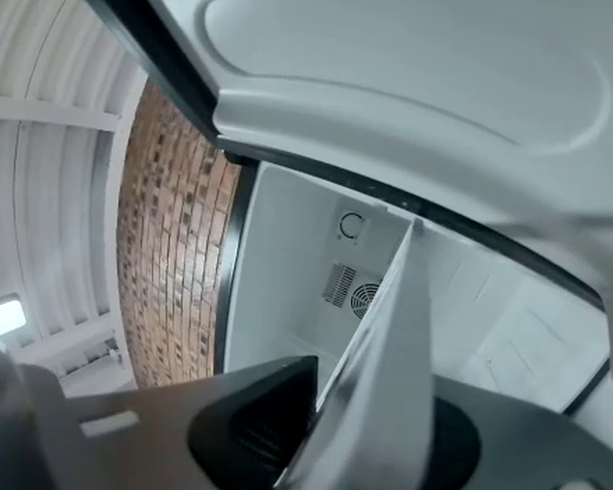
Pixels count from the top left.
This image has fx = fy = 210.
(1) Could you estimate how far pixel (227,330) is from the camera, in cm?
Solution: Roughly 25 centimetres.
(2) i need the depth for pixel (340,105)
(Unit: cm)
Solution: Roughly 7 centimetres.
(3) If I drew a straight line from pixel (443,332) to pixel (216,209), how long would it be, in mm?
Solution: Roughly 738 millimetres.
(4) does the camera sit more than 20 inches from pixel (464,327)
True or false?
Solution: False.
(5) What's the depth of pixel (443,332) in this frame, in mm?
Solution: Roughly 321 millimetres.
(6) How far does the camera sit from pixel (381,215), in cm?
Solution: Roughly 35 centimetres.
